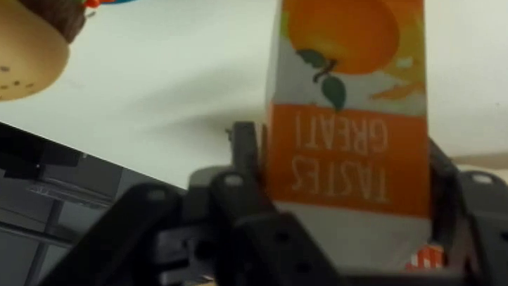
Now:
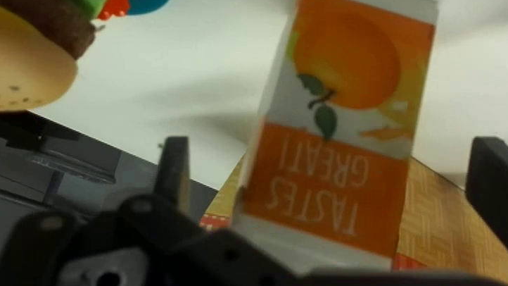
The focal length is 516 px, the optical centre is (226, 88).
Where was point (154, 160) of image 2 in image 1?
[157, 174]
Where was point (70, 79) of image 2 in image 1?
[62, 63]
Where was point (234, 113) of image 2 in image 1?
[230, 109]
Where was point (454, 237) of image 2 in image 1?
hidden
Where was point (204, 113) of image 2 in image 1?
[200, 113]
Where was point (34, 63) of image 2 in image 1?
[23, 41]
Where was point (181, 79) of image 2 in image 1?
[177, 77]
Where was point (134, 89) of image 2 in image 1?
[130, 93]
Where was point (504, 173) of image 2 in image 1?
moved
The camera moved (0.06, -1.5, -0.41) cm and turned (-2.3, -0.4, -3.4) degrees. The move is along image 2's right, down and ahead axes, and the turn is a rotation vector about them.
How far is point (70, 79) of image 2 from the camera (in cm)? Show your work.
Match in image 1: (62, 63)
Lens distortion: small
With the camera's turn undone = (62, 63) rotated by (2.3, 0.4, 3.4) degrees = (68, 33)
Parallax in y = 33 - 79 = -46 px
Pixels from centre = 33 - 88 = -55 px
Depth = (focal length * move down - pixels from centre * move ahead) / parallax = (516 * (-1.5) - (-55) * (-0.41)) / (-46) = (-774 - 22.55) / (-46) = -796.55 / (-46) = 17.3 cm
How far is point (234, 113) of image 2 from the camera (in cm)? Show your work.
Match in image 1: (230, 109)
Lens distortion: small
With the camera's turn undone = (230, 109) rotated by (2.3, 0.4, 3.4) degrees = (233, 89)
Parallax in y = 89 - 113 = -24 px
Pixels from centre = 89 - 88 = 1 px
Depth = (focal length * move down - pixels from centre * move ahead) / parallax = (516 * (-1.5) - 1 * (-0.41)) / (-24) = (-774 - (-0.41)) / (-24) = -773.59 / (-24) = 32.2 cm
